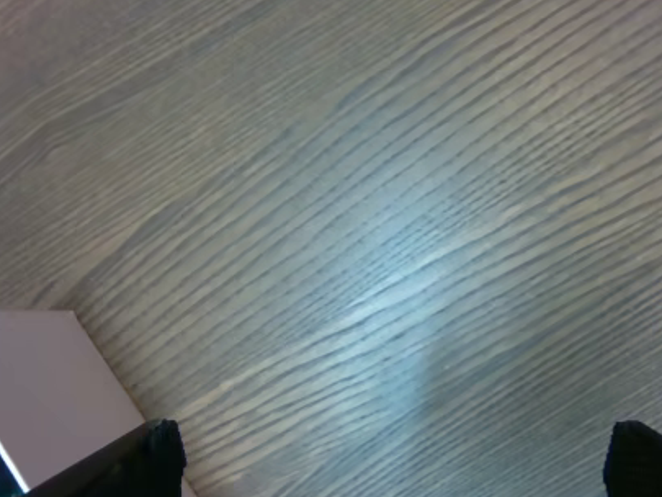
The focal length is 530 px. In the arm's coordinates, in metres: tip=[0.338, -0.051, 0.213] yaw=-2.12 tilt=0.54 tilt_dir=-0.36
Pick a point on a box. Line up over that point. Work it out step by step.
Box: pixel (36, 398)
Where the gripper would land: (430, 355)
Gap right in the image: about -0.205 m
Gap up in the image: about -0.022 m
Image right, in the arm's axes = (cos(yaw), sin(yaw)) = (cos(-2.12), sin(-2.12)) = (-0.522, -0.853)
Image up, in the arm's axes = (-sin(yaw), cos(yaw)) = (0.853, -0.522)
Move = gap right * image right + gap up * image up = -0.205 * (-0.522, -0.853) + (-0.022) * (0.853, -0.522) = (0.088, 0.186) m
Goal = tip + move = (0.338, -0.051) + (0.088, 0.186) = (0.426, 0.135) m
Distance to move = sqrt(0.088^2 + 0.186^2) = 0.206 m
Already lined up (within 0.02 m)? 0.206 >= 0.02, so no
